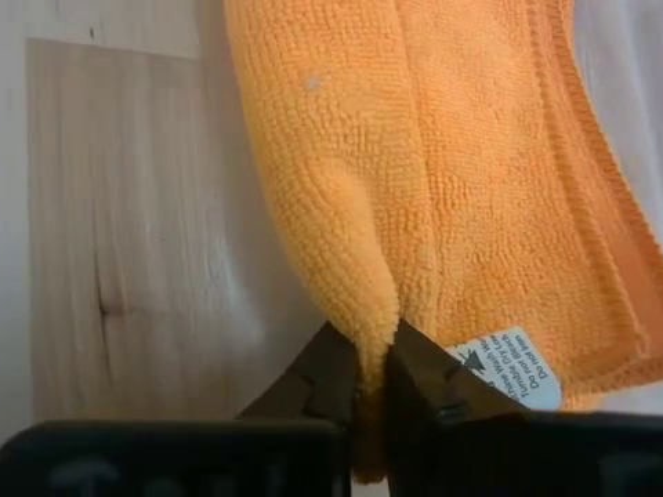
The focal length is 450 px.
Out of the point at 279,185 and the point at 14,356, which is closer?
the point at 14,356

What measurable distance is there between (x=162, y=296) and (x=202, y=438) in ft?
0.20

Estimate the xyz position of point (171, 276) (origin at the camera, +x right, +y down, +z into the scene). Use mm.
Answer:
(-33, 6, 91)

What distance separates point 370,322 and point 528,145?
0.09 metres

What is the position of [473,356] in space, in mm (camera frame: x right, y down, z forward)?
(36, 27, 115)

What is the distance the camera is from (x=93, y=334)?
0.08m

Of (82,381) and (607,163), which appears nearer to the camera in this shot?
(82,381)

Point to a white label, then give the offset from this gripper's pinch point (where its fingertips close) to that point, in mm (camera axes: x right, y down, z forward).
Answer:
(506,365), offset (40, 11, 8)

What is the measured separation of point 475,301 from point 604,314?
5.0 cm

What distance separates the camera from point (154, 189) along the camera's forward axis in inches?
3.61

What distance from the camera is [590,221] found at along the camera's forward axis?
0.489 ft

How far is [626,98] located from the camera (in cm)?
17.2

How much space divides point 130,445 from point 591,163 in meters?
0.17

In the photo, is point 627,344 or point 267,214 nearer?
point 267,214

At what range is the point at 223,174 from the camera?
0.10 meters

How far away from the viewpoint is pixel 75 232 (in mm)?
84

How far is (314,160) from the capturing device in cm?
10.3

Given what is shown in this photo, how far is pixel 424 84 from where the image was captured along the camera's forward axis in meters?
0.13
